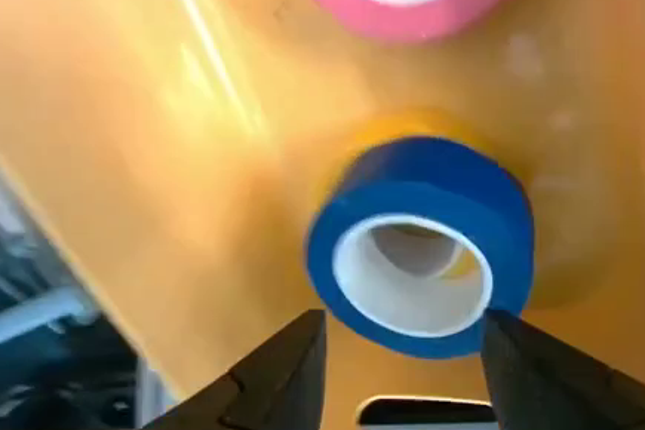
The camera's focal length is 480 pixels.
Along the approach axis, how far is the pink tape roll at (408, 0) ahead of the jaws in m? 0.039 metres
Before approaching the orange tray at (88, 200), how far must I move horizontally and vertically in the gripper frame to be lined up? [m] Left 0.084 metres; up 0.022 metres
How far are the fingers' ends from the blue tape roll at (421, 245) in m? 0.049 metres
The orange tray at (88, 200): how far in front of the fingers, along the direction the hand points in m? 0.026 metres
